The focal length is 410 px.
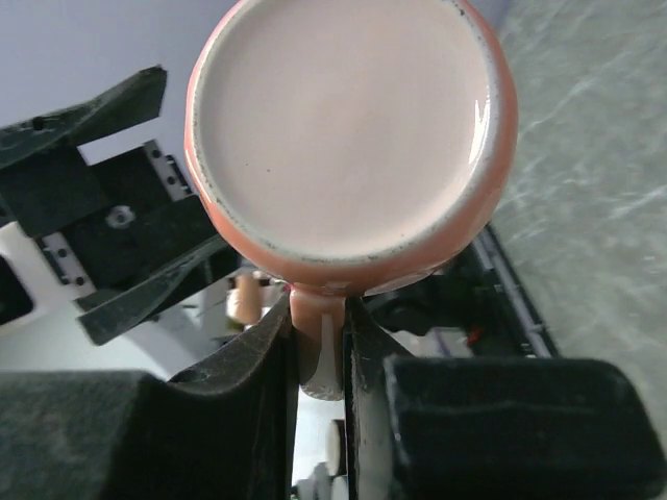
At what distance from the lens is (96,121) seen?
21.8 centimetres

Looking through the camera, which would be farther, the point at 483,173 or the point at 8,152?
the point at 8,152

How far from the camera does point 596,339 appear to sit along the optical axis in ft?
1.114

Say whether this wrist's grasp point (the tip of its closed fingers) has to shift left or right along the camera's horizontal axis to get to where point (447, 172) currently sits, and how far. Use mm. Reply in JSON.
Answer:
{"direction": "right", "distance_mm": 27}

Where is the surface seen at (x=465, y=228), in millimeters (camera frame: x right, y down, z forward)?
(28, -4, 93)

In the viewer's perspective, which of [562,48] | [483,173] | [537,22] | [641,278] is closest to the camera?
[483,173]

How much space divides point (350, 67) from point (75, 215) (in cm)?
20.8

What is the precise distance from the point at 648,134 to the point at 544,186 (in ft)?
0.363

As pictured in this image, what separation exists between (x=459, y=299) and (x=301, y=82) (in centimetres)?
41.2

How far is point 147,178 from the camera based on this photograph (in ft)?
0.786

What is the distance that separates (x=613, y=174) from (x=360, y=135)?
0.333 m

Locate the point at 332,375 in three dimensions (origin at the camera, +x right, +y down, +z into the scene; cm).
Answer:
(-0.2, 3.7, 11.9)

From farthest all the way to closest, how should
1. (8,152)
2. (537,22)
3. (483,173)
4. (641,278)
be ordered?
(537,22)
(641,278)
(8,152)
(483,173)

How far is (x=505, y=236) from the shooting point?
0.469 m

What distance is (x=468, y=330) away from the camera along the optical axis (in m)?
0.488

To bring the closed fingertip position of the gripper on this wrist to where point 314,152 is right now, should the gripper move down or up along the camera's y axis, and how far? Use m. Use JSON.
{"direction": "up", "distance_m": 0.039}

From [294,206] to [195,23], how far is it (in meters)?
0.526

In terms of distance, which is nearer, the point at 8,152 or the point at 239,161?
the point at 239,161

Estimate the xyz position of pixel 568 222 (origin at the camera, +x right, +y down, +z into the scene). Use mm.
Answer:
(213, -23, 381)

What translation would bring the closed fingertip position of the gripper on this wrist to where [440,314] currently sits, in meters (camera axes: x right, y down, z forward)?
(0.113, 0.058, 0.306)

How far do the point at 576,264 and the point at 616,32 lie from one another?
0.203 m

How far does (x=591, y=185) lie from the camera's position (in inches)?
14.18

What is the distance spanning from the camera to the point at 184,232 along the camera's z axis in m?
0.238

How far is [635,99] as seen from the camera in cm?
32.7

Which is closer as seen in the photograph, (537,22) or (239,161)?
(239,161)

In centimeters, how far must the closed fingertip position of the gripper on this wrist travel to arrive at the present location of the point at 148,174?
15.4

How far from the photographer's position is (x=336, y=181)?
0.094 m
